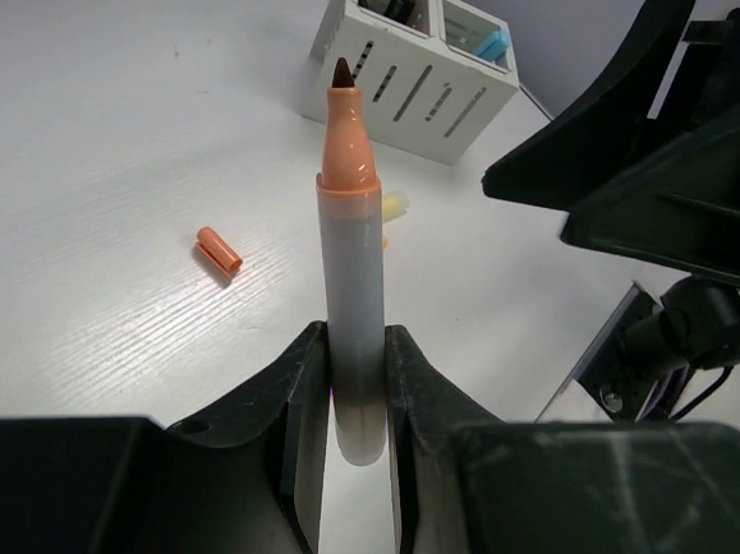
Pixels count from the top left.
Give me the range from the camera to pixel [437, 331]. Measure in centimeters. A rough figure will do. approx. 48 cm
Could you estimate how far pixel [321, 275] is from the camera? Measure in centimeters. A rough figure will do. approx. 45 cm
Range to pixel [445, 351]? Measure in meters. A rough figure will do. approx. 0.47 m
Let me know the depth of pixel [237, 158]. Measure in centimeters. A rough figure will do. approx. 47 cm
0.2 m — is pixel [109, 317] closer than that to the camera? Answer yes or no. no
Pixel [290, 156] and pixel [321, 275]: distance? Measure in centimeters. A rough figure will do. approx. 13 cm
